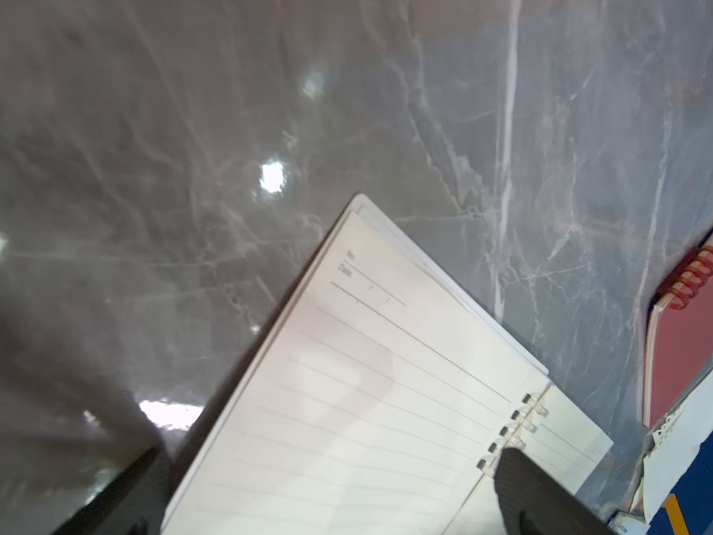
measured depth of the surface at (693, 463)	624 mm
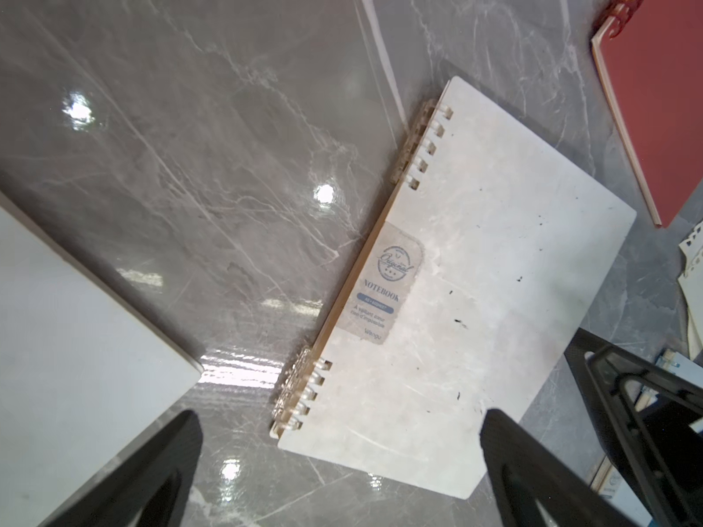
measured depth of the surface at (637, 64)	213 mm
